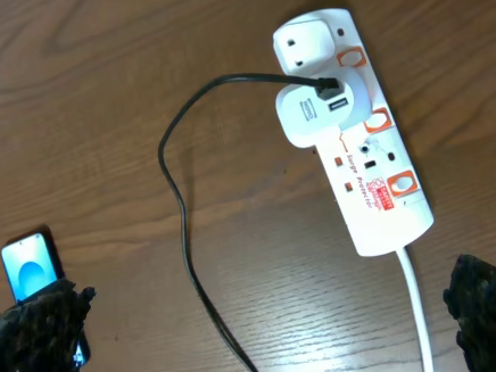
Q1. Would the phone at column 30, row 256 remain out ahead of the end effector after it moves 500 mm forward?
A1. No

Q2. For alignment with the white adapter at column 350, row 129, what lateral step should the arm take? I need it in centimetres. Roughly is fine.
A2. Probably 8 cm right.

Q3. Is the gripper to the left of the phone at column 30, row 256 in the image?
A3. No

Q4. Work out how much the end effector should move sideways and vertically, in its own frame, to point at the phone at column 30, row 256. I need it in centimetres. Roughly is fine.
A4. Go 26 cm left and 20 cm down.

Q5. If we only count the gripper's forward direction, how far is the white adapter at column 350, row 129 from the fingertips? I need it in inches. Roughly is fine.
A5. About 8 in along the axis.

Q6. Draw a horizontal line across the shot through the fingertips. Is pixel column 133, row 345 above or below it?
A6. Pixel column 133, row 345 appears below the fingertips in the shot.

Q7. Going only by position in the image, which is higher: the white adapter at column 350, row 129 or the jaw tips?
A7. In the image, the white adapter at column 350, row 129 appears higher than the jaw tips.

